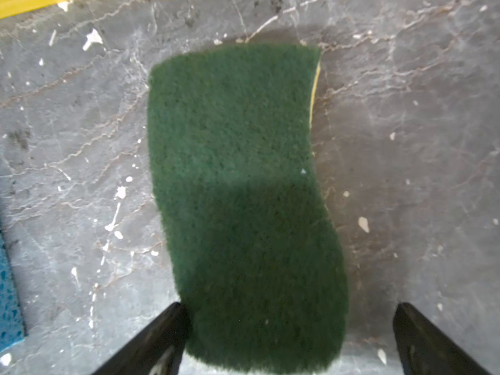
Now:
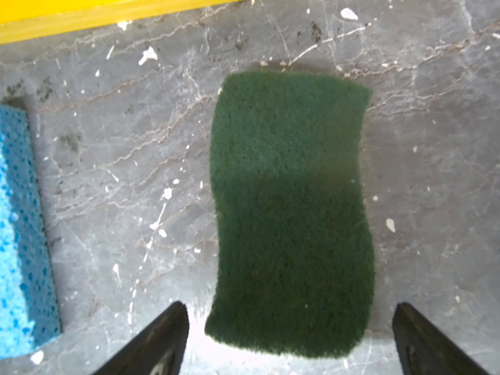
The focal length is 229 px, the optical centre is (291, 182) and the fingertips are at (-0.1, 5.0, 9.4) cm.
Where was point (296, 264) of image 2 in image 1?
[249, 277]
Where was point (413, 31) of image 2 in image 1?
out of view
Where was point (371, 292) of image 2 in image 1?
[345, 299]
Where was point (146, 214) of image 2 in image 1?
[100, 214]
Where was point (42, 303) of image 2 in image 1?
[1, 308]
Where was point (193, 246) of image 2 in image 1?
[150, 249]
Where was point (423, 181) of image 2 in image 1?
[402, 173]
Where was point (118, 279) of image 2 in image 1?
[77, 282]
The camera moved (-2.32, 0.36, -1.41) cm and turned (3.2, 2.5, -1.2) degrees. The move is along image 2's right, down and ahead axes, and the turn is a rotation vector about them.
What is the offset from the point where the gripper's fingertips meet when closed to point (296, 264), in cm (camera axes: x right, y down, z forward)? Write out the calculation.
Same point in image 1: (249, 277)
Lens distortion: small
Without the rotation = (249, 277) rotated by (-3.2, -2.5, 1.2) degrees = (235, 292)
Disparity in x = 235 - 296 = -61 px
Pixels from centre = 235 - 291 = -56 px
Depth = (focal length × move right - pixels from centre × move ahead) / disparity = (229 × (-2.32) - (-56) × (-1.41)) / (-61) = (-531.28 - 78.96) / (-61) = -610.24 / (-61) = 10.0 cm
Right of the camera ≈ 0.2 cm
Down from the camera ≈ 3.4 cm
Offset = (right, down, depth) - fingertips = (0.2, 3.4, 10.0) - (-0.1, 5.0, 9.4) = (0.3, -1.6, 0.6) cm
Between the fingers? maybe
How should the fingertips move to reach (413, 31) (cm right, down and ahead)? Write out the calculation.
Same point in image 1: out of view, so can't triangulate
Estimated depth ≈ 11.8 cm
Right of the camera ≈ 6.3 cm
Down from the camera ≈ -7.3 cm
Offset = (right, down, depth) - fingertips = (6.3, -7.3, 11.8) - (-0.1, 5.0, 9.4) = (6.4, -12.3, 2.4) cm
Between the fingers? no
